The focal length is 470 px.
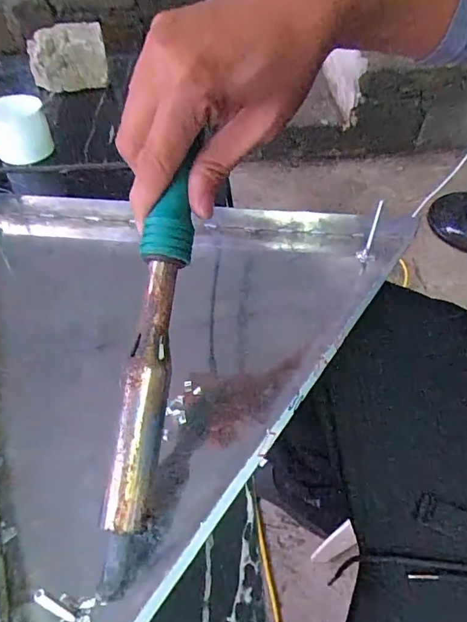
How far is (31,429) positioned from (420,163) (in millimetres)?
1652

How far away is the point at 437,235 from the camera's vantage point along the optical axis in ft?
4.540

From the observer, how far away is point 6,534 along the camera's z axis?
0.913 ft

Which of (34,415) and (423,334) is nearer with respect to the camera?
(34,415)

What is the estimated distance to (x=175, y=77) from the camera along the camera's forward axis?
0.735 ft

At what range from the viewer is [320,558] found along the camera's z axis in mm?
806

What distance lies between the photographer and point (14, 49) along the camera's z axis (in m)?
2.065

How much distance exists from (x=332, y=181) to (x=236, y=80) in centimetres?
145.6

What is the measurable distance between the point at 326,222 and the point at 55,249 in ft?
0.861

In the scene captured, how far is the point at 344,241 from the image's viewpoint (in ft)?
1.508

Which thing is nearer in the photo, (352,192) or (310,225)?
(310,225)

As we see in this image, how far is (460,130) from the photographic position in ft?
5.238

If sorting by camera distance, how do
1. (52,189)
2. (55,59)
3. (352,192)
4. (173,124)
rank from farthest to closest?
(352,192) > (55,59) > (52,189) > (173,124)

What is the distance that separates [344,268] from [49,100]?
1.631 feet

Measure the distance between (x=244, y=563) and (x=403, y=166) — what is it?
5.314 feet

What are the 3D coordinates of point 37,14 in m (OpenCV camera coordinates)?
(-0.922, -1.395, 2.199)

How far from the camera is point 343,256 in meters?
0.461

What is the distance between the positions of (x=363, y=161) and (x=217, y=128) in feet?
5.208

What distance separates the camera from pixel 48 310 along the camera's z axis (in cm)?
39.1

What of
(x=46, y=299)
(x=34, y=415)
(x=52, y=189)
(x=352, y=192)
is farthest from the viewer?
(x=352, y=192)

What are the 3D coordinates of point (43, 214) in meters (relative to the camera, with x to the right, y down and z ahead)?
(-0.194, -0.099, 0.477)

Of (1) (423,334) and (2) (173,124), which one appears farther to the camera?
(1) (423,334)

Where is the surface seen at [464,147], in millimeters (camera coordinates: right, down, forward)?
(803, -568, 1629)
